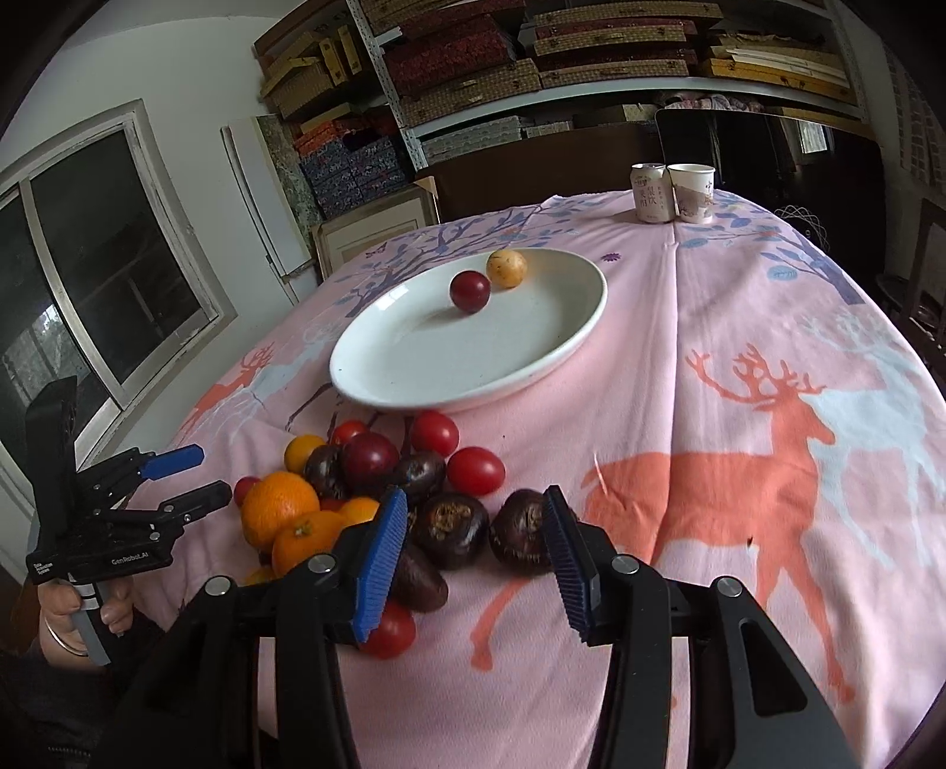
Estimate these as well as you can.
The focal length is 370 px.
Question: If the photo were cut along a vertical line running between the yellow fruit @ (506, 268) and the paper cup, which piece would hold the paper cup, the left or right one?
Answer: Right.

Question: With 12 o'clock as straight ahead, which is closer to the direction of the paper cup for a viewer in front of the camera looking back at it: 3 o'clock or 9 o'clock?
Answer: 9 o'clock.

